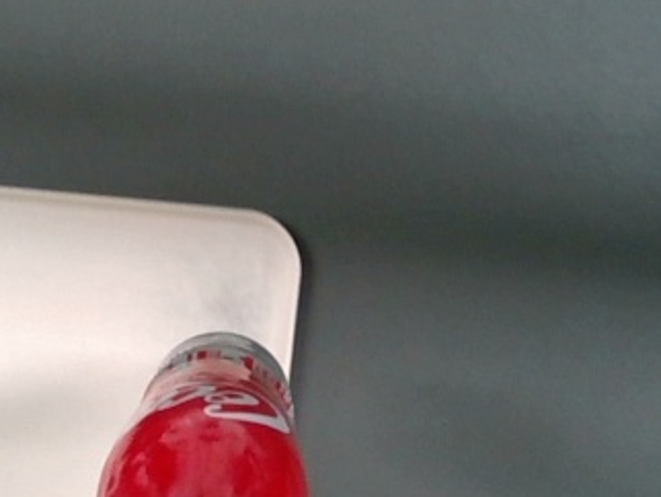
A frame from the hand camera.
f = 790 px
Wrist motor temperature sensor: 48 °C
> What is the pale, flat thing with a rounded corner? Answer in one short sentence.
It is a flat, pale panel or tray-like object with a raised rim, but exactly what it is isn't clear.
> depth from camera for the spot at (157, 233)
I need it in centimetres. Roughly is fine.
49 centimetres
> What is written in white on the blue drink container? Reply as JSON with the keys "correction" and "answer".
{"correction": "The drink container is red, not blue.", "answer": "It has white script lettering that looks like part of a Coca-Cola logo."}
> Please tell me the depth of the bottle @ (204, 479) as seen from the camera. I need it in centimetres. Roughly is fine.
15 centimetres
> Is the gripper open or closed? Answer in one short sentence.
It can't be told, because no gripper fingers are clearly visible in the photo.
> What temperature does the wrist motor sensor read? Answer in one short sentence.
The wrist motor temperature sensor reads 48 °C.
